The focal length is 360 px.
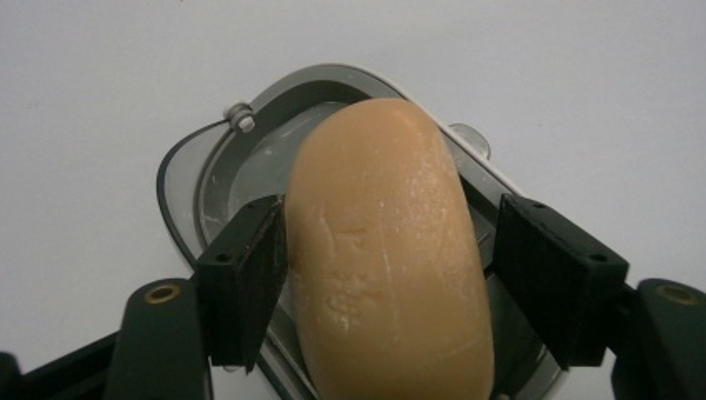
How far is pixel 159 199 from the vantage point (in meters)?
0.165

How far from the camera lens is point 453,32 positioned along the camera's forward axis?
19.8 cm

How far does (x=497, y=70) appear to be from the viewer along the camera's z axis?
186 millimetres

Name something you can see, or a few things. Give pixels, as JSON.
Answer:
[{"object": "tan soap bar", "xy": [387, 250]}, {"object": "grey soap dish", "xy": [187, 182]}]

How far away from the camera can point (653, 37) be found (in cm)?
18.9

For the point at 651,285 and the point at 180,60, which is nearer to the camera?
the point at 651,285

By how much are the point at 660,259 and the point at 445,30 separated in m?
0.149

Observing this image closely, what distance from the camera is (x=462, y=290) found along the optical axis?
0.240 feet

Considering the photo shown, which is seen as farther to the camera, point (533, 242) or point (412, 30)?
point (412, 30)

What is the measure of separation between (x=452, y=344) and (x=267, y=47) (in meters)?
0.185

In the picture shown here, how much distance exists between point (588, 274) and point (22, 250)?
0.217m

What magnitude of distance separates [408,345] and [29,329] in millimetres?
168

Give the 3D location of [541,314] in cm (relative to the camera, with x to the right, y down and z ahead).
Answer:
(4.0, 2.4, 7.7)

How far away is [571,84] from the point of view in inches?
7.12

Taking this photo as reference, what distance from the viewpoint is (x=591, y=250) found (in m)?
0.068

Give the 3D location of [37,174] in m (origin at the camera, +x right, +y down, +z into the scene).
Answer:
(-0.157, -0.013, 0.178)

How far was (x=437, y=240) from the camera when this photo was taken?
75 mm

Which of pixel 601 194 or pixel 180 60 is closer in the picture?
pixel 601 194
